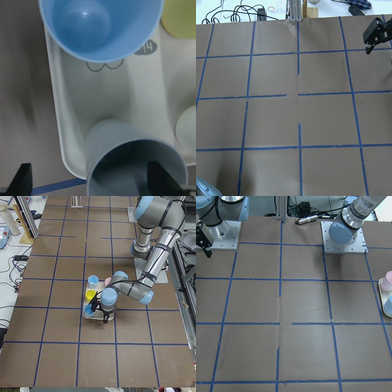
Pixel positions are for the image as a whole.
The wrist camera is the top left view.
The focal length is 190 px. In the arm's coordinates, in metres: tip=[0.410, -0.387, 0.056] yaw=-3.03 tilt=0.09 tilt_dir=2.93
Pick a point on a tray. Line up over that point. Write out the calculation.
Tray: at (65, 123)
Going straight down, the gripper lands at: (88, 166)
Gap right in the picture ~ -0.018 m
Gap up in the picture ~ 0.023 m
Picture right, in the arm's axes = (cos(yaw), sin(yaw)) = (cos(-3.03), sin(-3.03)) = (-0.994, -0.111)
Picture up, in the arm's axes = (-sin(yaw), cos(yaw)) = (0.111, -0.994)
Move = gap right * picture right + gap up * picture up = -0.018 * (-0.994, -0.111) + 0.023 * (0.111, -0.994) = (0.020, -0.021) m
New position = tip + move = (0.410, -0.387) + (0.020, -0.021) = (0.430, -0.408) m
Length of the move = sqrt(0.020**2 + (-0.021)**2) = 0.029 m
Lined up already (within 0.02 m)? 0.029 >= 0.02, so no
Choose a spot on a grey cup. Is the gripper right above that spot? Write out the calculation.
Grey cup: at (125, 163)
Going straight down, the gripper lands at: (88, 166)
Gap right in the picture ~ 0.048 m
Gap up in the picture ~ -0.021 m
Picture right, in the arm's axes = (cos(yaw), sin(yaw)) = (cos(-3.03), sin(-3.03)) = (-0.994, -0.111)
Picture up, in the arm's axes = (-sin(yaw), cos(yaw)) = (0.111, -0.994)
Move = gap right * picture right + gap up * picture up = 0.048 * (-0.994, -0.111) + (-0.021) * (0.111, -0.994) = (-0.050, 0.016) m
New position = tip + move = (0.410, -0.387) + (-0.050, 0.016) = (0.360, -0.371) m
Length of the move = sqrt((-0.050)**2 + 0.016**2) = 0.052 m
Lined up (within 0.02 m)? 0.052 >= 0.02, so no
